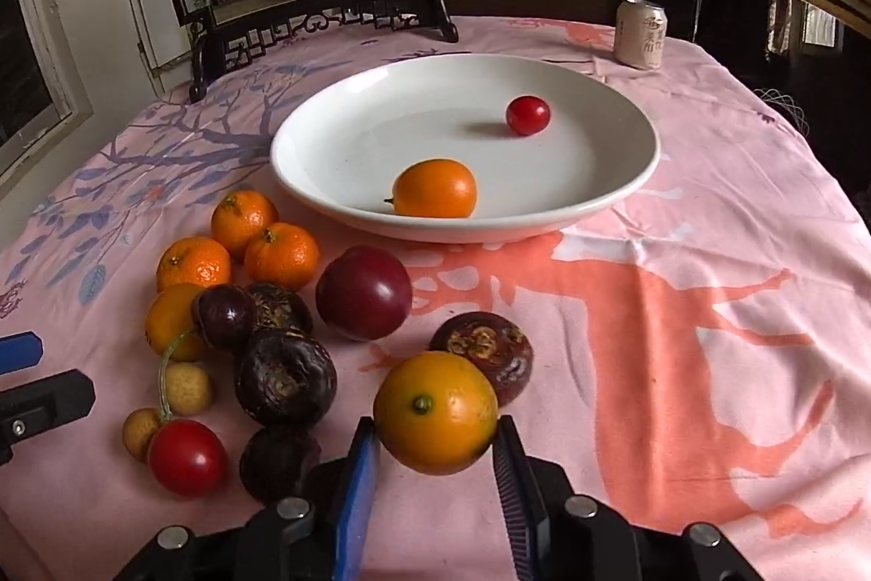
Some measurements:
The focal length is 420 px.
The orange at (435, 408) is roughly 33mm across.
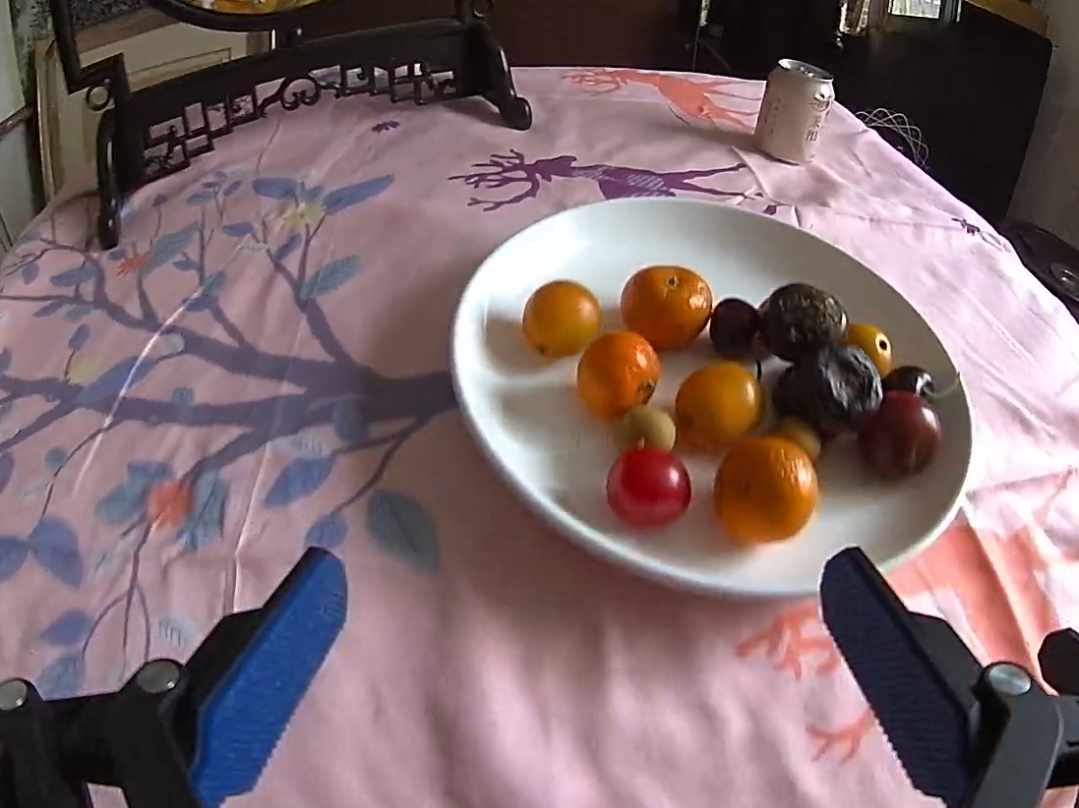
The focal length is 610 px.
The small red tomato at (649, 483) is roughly 31mm across.
